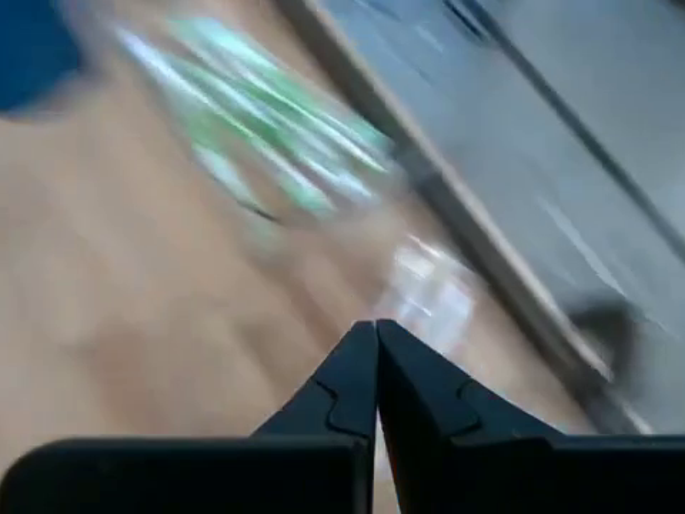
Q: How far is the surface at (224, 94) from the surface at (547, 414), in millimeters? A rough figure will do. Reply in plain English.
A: In the real scene, the surface at (224, 94) and the surface at (547, 414) are separated by 337mm, point to point.
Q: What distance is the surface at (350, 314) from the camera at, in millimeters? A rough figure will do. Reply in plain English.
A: From the look of it, the surface at (350, 314) is 330mm from the camera.
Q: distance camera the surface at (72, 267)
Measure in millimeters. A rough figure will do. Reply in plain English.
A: The camera sees the surface at (72, 267) at a depth of 298mm.
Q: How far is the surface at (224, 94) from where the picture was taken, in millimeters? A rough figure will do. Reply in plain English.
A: The camera's distance to the surface at (224, 94) comes out to 352mm.
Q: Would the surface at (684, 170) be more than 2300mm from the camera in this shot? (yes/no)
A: No.
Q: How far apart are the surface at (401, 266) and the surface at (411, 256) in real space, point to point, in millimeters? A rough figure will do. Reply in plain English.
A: A string stretched from the surface at (401, 266) to the surface at (411, 256) would measure 12mm.
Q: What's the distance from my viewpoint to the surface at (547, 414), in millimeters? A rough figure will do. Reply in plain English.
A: In camera coordinates, the surface at (547, 414) has a depth of 335mm.
